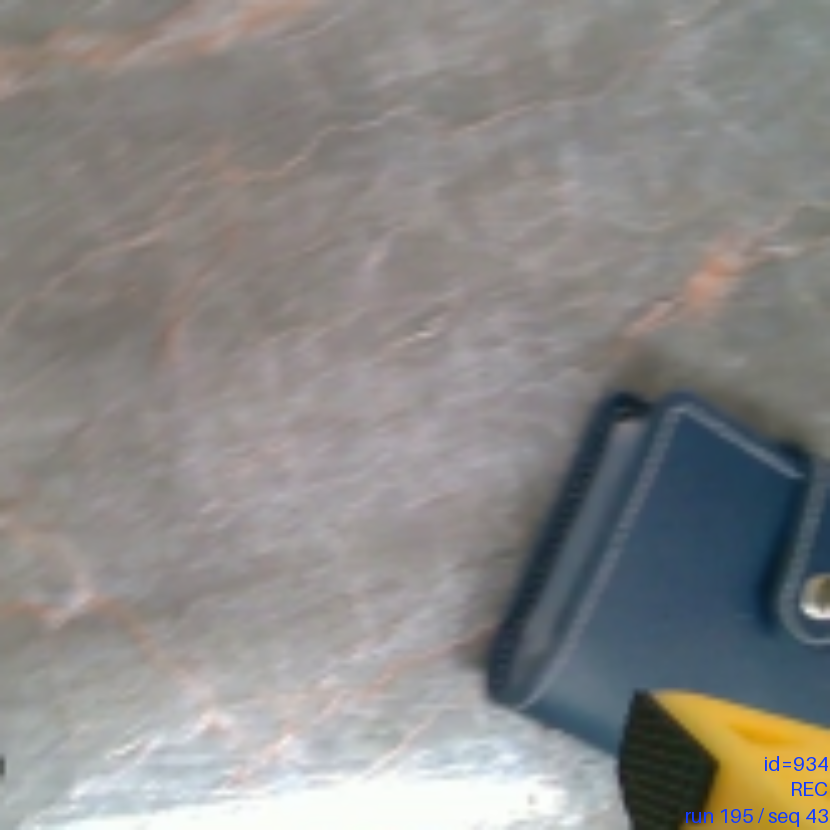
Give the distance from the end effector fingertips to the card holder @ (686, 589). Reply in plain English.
Right now, the card holder @ (686, 589) is 114 mm from the gripper tips.
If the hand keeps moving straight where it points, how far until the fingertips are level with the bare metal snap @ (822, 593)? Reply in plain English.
The forward offset of the bare metal snap @ (822, 593) from the gripper's fingertips along the tool axis is 76 mm.
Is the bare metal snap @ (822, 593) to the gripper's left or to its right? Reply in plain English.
The side of the gripper that the bare metal snap @ (822, 593) is on is the right.
